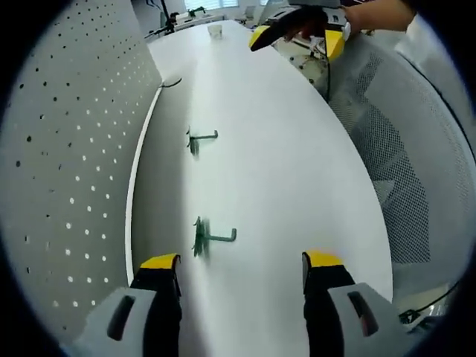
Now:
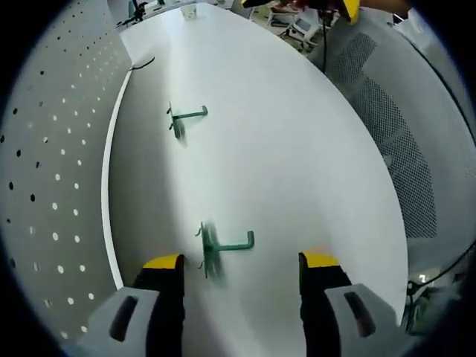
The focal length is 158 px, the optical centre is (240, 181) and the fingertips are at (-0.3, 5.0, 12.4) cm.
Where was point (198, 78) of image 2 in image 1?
[216, 103]
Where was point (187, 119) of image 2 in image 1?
[201, 140]
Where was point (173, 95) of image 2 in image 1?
[194, 117]
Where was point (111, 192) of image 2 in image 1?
[135, 200]
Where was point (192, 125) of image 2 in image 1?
[205, 145]
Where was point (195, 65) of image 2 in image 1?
[216, 90]
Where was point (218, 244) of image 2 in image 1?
[209, 234]
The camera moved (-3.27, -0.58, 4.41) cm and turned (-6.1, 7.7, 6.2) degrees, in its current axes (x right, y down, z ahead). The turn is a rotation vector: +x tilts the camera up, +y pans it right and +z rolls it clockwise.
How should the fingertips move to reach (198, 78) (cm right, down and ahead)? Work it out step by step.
Same point in image 1: (216, 103)
Lens distortion: too large to triangulate
Depth ~ 18.9 cm
Right of the camera ~ -6.0 cm
Down from the camera ~ -15.0 cm
From the fingertips = (right, down, depth) - fingertips = (-6.0, -15.0, 18.9) - (-0.3, 5.0, 12.4) = (-5.7, -20.0, 6.5) cm
Between the fingers? no
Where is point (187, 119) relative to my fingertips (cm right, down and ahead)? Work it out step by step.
Same point in image 1: (201, 140)
Lens distortion: too large to triangulate
Depth ~ 16.3 cm
Right of the camera ~ -6.1 cm
Down from the camera ~ -7.1 cm
From the fingertips = (right, down, depth) - fingertips = (-6.1, -7.1, 16.3) - (-0.3, 5.0, 12.4) = (-5.8, -12.1, 3.9) cm
Between the fingers? no
